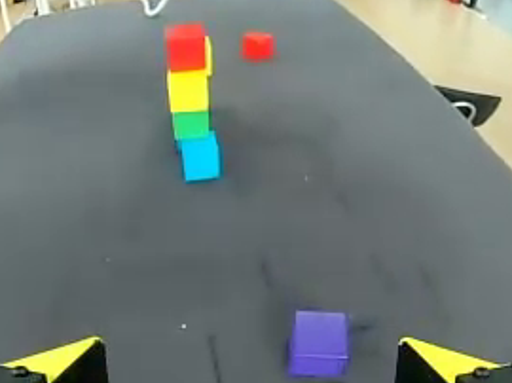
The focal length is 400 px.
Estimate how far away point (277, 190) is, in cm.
33.7
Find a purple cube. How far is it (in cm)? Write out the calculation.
Pixel: (321, 340)
Edges: (289, 343), (350, 346)
Size in the image = √((350 - 289)² + (346 - 343)²) = 61 px
True size ≈ 3.3 cm
Depth = focal length · true size / size in the image = 400 · 3.3 / 61 = 21.6 cm
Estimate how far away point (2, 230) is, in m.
0.291
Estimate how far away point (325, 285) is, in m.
0.271
